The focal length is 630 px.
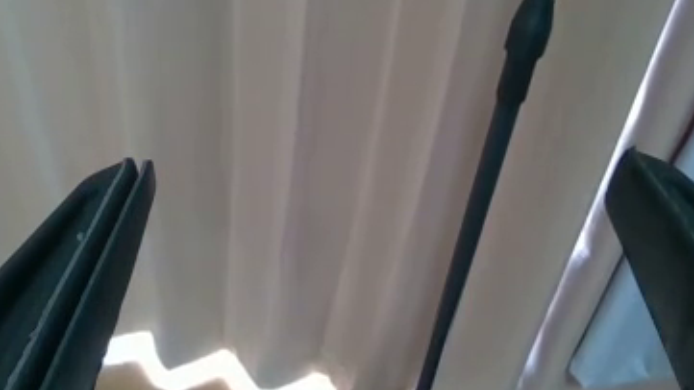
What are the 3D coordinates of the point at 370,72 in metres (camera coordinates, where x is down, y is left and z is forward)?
(-0.158, -0.029, 0.823)

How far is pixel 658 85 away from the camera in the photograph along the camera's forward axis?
0.72 meters

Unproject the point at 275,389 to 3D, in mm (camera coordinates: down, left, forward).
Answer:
(369, 136, 1197)

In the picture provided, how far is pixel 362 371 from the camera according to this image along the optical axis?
112.3 centimetres

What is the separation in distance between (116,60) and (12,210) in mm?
408

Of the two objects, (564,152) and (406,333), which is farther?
(406,333)

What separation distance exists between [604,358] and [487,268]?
0.21 m

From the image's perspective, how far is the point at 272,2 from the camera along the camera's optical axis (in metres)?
0.77

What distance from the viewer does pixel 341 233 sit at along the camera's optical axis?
0.99m

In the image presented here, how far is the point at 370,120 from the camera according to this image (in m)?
0.87

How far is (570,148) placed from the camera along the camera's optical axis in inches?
31.73

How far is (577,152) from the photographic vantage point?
80.1cm

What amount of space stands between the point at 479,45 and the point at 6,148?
74.7 centimetres

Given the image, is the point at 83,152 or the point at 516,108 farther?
the point at 83,152

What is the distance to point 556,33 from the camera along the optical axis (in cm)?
75.8

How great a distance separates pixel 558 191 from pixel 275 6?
43.1cm

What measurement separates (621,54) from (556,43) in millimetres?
76

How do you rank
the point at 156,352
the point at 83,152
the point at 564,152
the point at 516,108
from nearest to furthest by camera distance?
the point at 516,108 < the point at 564,152 < the point at 83,152 < the point at 156,352

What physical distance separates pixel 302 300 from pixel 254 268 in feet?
0.32

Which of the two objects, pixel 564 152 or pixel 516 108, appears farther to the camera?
pixel 564 152

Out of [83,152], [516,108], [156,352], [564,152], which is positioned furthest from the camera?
[156,352]

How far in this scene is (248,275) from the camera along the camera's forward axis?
106.8 cm

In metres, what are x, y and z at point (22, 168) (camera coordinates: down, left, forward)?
(-0.043, 0.528, 1.018)
